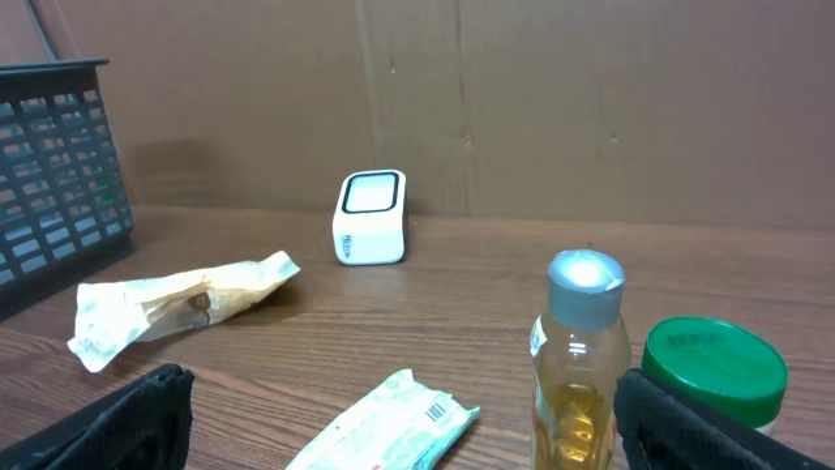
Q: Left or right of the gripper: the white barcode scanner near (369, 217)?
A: I'm going with left.
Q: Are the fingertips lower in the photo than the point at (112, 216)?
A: Yes.
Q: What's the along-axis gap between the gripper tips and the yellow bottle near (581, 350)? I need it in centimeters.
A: Around 7.1 cm to go.
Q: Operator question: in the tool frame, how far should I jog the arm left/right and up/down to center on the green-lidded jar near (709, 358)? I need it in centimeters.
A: It's 16.1 cm to the right and 8.7 cm down.
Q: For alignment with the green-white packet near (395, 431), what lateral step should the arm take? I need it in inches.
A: Just about 0.5 in to the left.
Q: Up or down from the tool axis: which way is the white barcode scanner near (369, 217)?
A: Shift down.
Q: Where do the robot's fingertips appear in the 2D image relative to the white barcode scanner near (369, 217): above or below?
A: The robot's fingertips appear below the white barcode scanner near (369, 217) in the 2D image.
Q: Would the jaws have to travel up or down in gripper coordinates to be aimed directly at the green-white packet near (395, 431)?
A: You'd move down.
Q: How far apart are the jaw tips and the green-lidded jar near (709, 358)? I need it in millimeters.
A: Approximately 214 mm.
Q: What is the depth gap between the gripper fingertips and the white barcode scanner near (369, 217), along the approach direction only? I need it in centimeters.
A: Approx. 41.5 cm.
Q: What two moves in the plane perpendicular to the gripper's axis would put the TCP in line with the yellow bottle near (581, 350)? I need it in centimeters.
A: Aligning the claw with the yellow bottle near (581, 350) in the tool frame takes 7.1 cm to the right and 4.9 cm down.
